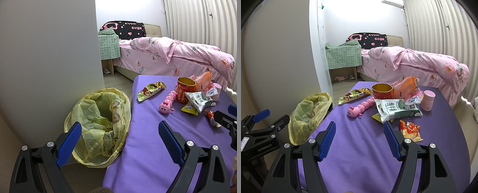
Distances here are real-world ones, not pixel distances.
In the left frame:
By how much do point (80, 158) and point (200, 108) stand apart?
39.3 cm

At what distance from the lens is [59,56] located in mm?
294

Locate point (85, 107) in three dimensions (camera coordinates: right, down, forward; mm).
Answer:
(-127, 41, 379)

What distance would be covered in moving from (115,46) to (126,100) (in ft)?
5.145

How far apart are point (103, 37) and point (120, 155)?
1.819m

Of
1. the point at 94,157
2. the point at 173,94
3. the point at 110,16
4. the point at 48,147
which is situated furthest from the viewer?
the point at 110,16

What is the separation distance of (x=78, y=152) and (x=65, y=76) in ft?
0.873

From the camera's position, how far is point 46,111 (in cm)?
35.4

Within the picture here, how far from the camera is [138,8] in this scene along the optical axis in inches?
72.35

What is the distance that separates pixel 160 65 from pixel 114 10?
1.837 m

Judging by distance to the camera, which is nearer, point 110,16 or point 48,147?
point 48,147

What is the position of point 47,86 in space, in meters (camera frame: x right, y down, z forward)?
(-0.263, -0.036, 0.317)

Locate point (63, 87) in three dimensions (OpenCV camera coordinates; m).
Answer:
(-0.208, -0.032, 0.352)

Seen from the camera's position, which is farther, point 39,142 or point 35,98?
point 39,142

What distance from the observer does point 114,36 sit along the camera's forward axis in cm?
162.8

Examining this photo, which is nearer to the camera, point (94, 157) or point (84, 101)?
point (94, 157)

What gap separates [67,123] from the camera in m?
0.334

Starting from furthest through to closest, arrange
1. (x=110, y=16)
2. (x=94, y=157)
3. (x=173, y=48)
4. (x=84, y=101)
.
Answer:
(x=110, y=16) → (x=173, y=48) → (x=84, y=101) → (x=94, y=157)

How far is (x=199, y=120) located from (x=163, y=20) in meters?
3.214

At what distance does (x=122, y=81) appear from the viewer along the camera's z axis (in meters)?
1.719

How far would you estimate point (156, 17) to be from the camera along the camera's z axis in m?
2.106

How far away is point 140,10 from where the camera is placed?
189.4cm

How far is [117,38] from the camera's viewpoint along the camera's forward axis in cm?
163.4
